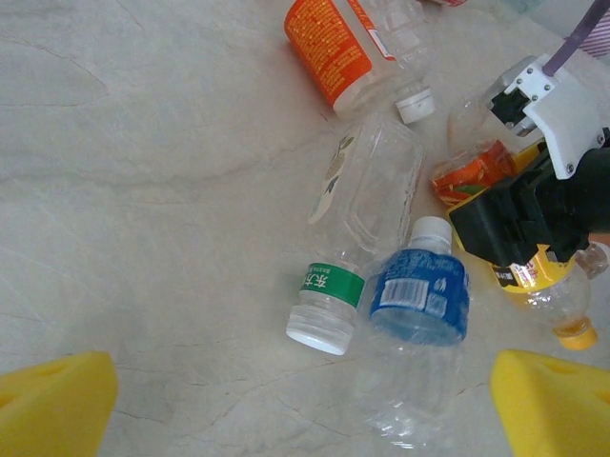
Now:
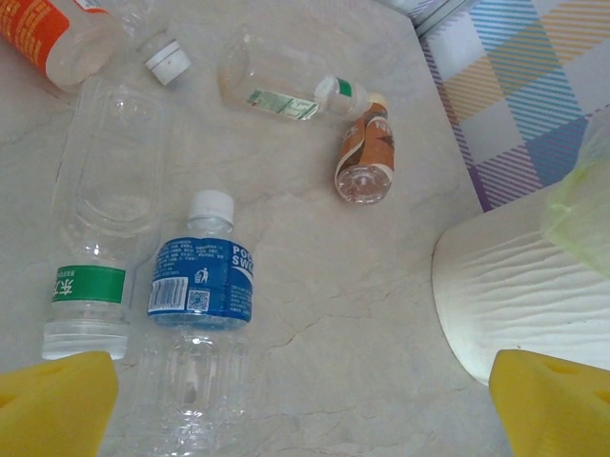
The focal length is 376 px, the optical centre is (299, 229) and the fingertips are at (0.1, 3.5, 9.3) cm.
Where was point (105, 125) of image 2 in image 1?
[378, 153]
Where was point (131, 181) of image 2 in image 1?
[387, 204]
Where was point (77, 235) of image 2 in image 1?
[338, 239]
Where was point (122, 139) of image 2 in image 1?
[387, 167]
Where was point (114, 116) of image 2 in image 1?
[385, 147]
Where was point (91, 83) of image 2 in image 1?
[373, 117]
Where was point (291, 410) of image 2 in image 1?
out of view
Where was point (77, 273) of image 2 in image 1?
[331, 272]
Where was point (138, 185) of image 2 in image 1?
[391, 208]
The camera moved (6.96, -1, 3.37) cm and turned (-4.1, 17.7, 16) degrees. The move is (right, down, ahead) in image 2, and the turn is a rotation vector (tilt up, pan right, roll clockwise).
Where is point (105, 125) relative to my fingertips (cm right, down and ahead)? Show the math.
In image 1: (378, 153)
Lens distortion: small
With the camera's turn undone = (378, 153) rotated by (4.1, -17.7, -16) degrees = (234, 123)
Shift in x = 234 - 105 = 129 px
Pixels from centre = 234 - 299 = -65 px
Depth = (focal length * move right - pixels from centre * move ahead) / shift = (376 * 6.96 - (-65) * 3.37) / 129 = (2616.96 - (-219.05)) / 129 = 2836.01 / 129 = 22.0 cm
Right of the camera ≈ -11.5 cm
Down from the camera ≈ -6.2 cm
From the fingertips = (right, down, depth) - fingertips = (-11.5, -6.2, 22.0) - (0.1, 3.5, 9.3) = (-11.6, -9.7, 12.7) cm
Would the fingertips close on that exact spot? no
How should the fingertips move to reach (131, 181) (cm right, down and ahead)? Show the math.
In image 1: (387, 204)
Lens distortion: small
With the camera's turn undone = (387, 204) rotated by (4.1, -17.7, -16) degrees = (257, 171)
Shift in x = 257 - 131 = 126 px
Pixels from centre = 257 - 299 = -42 px
Depth = (focal length * move right - pixels from centre * move ahead) / shift = (376 * 6.96 - (-42) * 3.37) / 126 = (2616.96 - (-141.54)) / 126 = 2758.5 / 126 = 21.9 cm
Right of the camera = (x - centre x) * depth / focal length = (131 - 299) * 21.9 / 376 = -9.8 cm
Down from the camera = (y - centre y) * depth / focal length = (181 - 229) * 21.9 / 376 = -2.8 cm
From the fingertips = (right, down, depth) - fingertips = (-9.8, -2.8, 21.9) - (0.1, 3.5, 9.3) = (-9.9, -6.3, 12.6) cm
Would the fingertips close on that exact spot? no
